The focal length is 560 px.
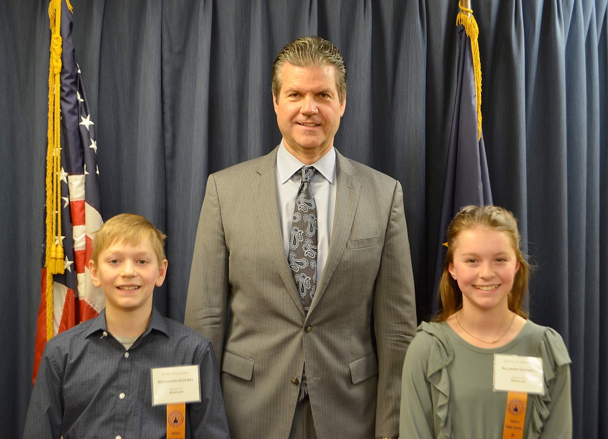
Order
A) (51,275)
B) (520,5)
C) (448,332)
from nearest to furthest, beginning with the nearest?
(448,332) < (51,275) < (520,5)

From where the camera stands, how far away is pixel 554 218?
2.56 meters

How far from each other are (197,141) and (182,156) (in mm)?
126

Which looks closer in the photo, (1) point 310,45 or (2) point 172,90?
(1) point 310,45

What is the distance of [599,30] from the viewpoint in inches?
104

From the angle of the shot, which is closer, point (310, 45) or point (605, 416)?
point (310, 45)

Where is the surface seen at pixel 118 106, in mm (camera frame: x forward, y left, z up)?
(2424, 800, 487)

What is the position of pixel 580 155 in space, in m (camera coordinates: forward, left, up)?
(2.62, -1.29, 0.30)

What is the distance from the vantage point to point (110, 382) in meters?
1.64

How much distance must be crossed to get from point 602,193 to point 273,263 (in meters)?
1.80

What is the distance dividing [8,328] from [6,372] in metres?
0.19

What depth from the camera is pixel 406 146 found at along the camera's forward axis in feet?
8.18

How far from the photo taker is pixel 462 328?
1.79 meters

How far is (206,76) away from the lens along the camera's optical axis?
2.37 meters

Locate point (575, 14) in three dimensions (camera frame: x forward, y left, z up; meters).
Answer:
(2.61, -1.26, 0.95)

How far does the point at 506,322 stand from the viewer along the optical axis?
1770mm

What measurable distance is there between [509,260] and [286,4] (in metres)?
1.48

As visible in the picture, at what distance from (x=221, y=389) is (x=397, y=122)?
54.0 inches

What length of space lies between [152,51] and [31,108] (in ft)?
1.87

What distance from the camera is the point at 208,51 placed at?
2373 mm

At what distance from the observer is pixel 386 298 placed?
191cm

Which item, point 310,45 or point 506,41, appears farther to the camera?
point 506,41

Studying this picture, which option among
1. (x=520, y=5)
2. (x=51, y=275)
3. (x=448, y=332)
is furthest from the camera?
(x=520, y=5)
